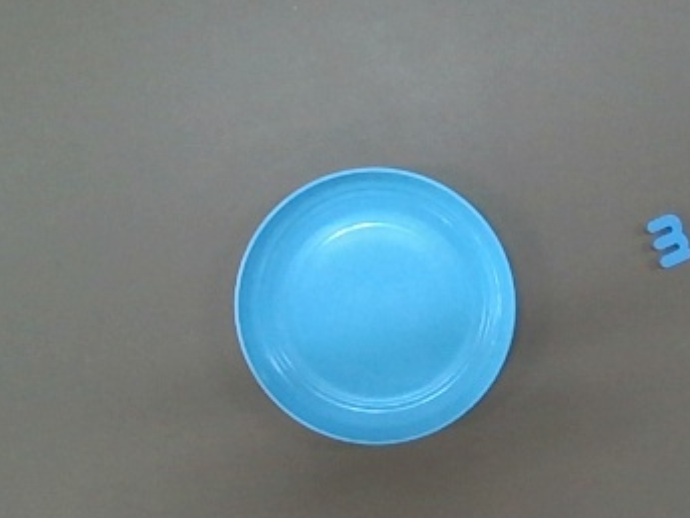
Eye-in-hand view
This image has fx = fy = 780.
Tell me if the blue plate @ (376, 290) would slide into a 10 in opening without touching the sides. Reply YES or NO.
YES
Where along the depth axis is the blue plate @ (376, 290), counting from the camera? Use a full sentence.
The blue plate @ (376, 290) lies at roughly 22.2 in from the camera.
